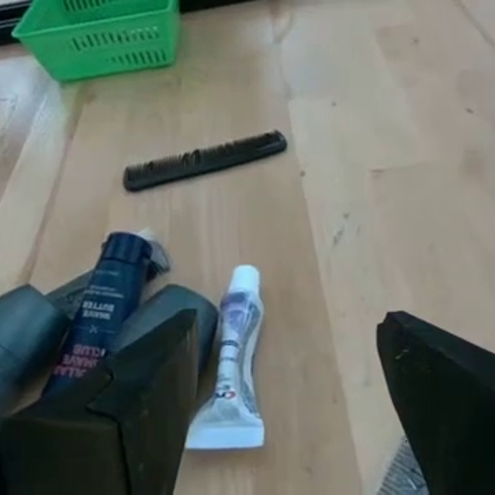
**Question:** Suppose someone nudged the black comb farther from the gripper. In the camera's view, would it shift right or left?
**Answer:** Left

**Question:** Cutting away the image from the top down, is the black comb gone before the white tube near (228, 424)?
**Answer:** Yes

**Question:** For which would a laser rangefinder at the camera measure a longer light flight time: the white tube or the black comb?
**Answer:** The black comb

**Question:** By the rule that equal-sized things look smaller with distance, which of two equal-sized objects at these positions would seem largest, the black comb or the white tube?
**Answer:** The white tube

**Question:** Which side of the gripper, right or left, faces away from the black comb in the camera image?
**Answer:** Right

